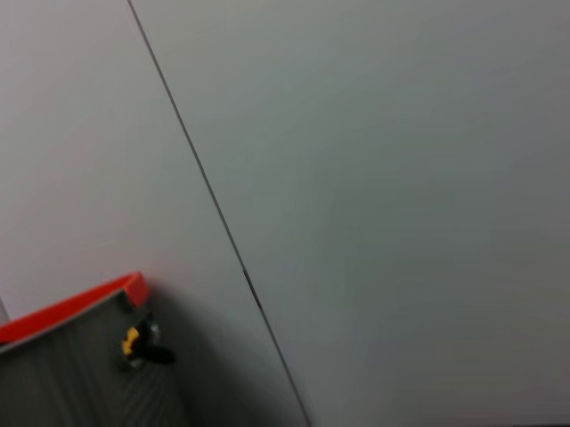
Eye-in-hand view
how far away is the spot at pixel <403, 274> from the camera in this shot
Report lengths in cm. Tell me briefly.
Close to 52.7 centimetres.
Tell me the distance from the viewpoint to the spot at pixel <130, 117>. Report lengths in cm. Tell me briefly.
Approximately 59.4 centimetres.
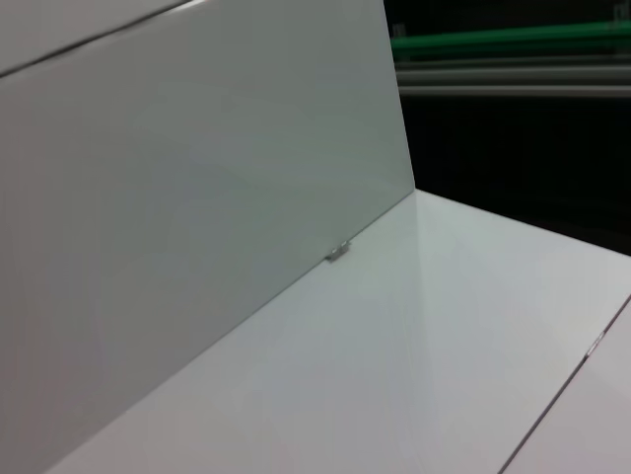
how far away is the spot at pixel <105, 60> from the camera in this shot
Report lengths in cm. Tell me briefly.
Close to 60.7 centimetres.
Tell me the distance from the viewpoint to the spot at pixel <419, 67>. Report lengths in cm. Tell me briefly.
Approximately 233.6 centimetres.
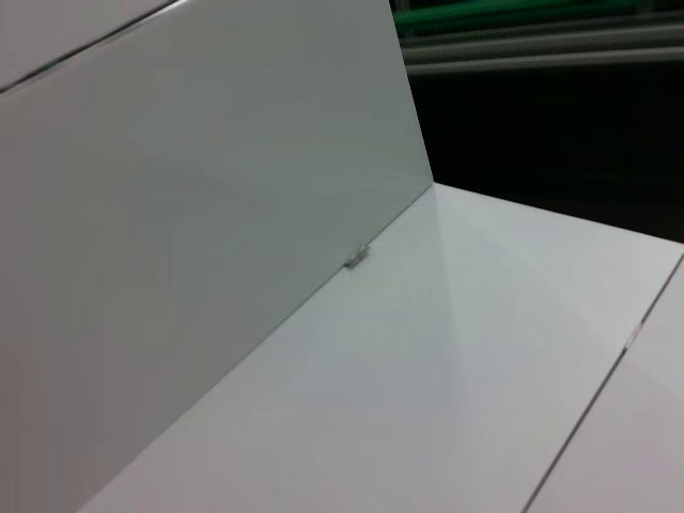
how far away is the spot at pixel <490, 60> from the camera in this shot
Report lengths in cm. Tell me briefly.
Close to 210.5 centimetres.
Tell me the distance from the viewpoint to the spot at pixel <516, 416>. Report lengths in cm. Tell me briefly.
Approximately 67.0 centimetres.
